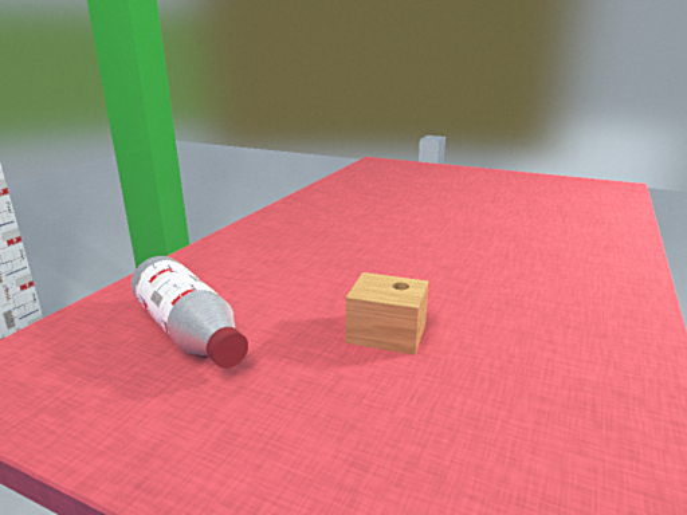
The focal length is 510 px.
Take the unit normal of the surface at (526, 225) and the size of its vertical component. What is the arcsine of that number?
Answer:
90°
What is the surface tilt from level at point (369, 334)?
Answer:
90°
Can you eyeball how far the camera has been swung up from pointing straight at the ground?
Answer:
66°
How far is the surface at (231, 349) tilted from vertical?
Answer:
0°
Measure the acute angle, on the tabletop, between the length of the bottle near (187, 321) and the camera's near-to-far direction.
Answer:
38°
